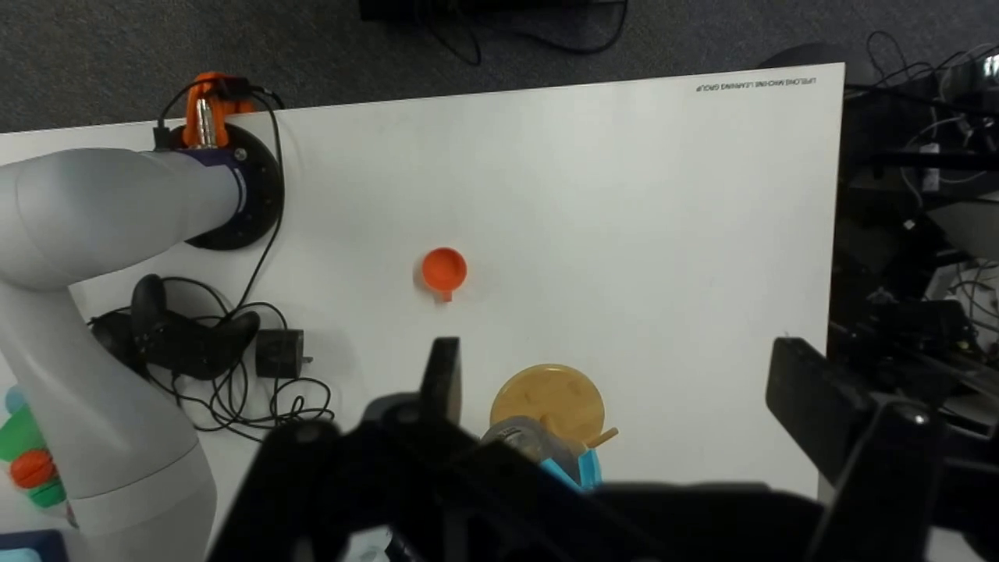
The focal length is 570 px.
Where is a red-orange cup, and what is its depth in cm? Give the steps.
Pixel: (444, 268)
Edge pixels: (427, 291), (457, 251)
Apparent size = sqrt((457 - 427)^2 + (291 - 251)^2) = 50 px
Real size: about 6.7 cm
Depth = focal length * real size / apparent size = 570 * 6.7 / 50 = 76.4 cm
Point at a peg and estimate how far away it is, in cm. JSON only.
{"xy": [606, 437], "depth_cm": 83.5}
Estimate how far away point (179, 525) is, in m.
0.450
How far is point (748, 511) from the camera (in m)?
0.091
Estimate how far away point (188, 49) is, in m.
1.367
